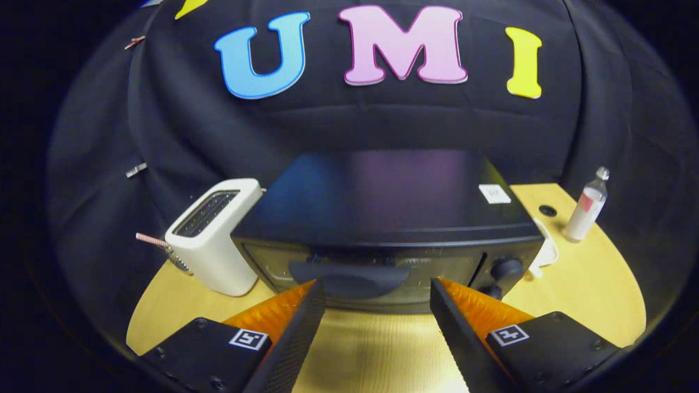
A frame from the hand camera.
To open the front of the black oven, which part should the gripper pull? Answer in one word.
Handle
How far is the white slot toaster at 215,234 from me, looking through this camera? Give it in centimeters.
Roughly 27.3 centimetres.
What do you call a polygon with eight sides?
An octagon
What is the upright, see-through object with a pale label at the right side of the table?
A plastic bottle
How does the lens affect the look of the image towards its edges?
The wide fisheye lens bends the view and leaves the corners dark.
